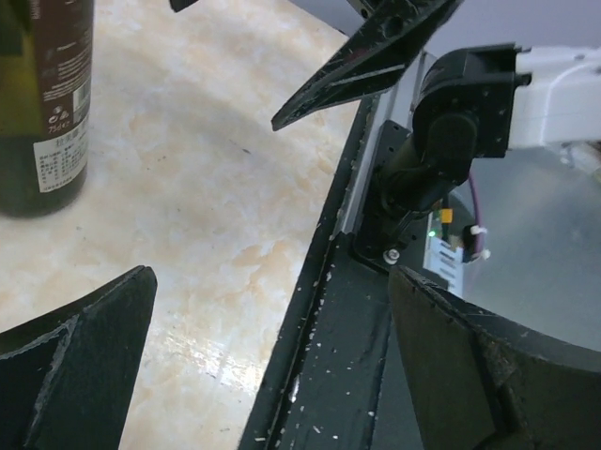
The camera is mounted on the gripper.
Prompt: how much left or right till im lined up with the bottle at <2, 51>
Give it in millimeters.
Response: left 106

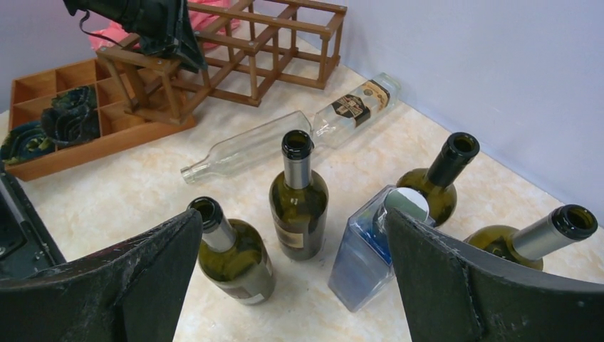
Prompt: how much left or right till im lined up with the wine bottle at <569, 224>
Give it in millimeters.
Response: right 218

